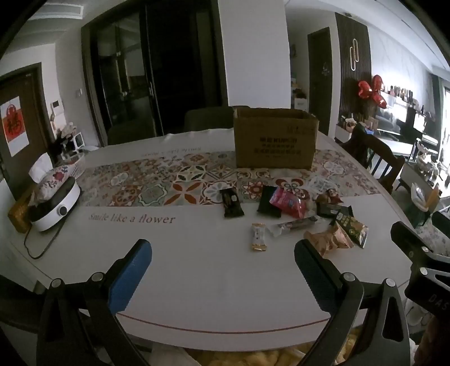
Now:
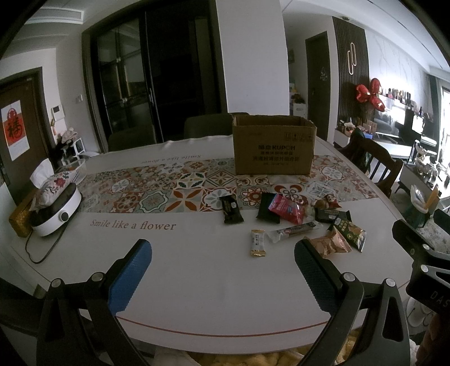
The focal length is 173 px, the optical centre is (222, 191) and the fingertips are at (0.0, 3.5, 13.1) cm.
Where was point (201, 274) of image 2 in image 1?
[200, 268]
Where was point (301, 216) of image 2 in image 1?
[302, 210]
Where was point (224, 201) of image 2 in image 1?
[224, 194]
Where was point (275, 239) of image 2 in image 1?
[276, 233]
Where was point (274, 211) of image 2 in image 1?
[275, 205]
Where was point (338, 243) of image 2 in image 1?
[340, 239]
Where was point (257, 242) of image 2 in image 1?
[258, 236]
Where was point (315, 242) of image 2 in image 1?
[317, 237]
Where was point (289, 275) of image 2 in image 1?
[290, 270]
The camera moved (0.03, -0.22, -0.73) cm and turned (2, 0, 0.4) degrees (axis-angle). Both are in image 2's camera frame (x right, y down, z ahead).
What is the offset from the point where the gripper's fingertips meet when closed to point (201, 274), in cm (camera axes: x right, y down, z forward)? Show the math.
In image 1: (200, 268)
Lens distortion: small
Without the rotation = (200, 268) rotated by (-2, 0, -0.4) degrees = (200, 276)
Parallax in y = 276 - 274 = 2 px, too small to triangulate
Estimated depth ≈ 26.2 cm
Right of the camera ≈ -3.6 cm
Down from the camera ≈ 13.6 cm
From the fingertips = (right, down, depth) - fingertips = (-3.6, 13.6, 26.2) - (0.0, 3.5, 13.1) = (-3.6, 10.1, 13.1) cm
If I closed now, would that point be between the fingertips? no
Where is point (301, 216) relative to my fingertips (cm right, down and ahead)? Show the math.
In image 1: (302, 210)
Lens distortion: small
Without the rotation = (302, 210) rotated by (-2, 0, -0.4) degrees = (303, 216)
Parallax in x = 303 - 301 = 2 px, too small to triangulate
Estimated depth ≈ 33.5 cm
Right of the camera ≈ 16.4 cm
Down from the camera ≈ 5.1 cm
From the fingertips = (right, down, depth) - fingertips = (16.4, 5.1, 33.5) - (0.0, 3.5, 13.1) = (16.4, 1.6, 20.4) cm
If I closed now, would that point be between the fingertips? no
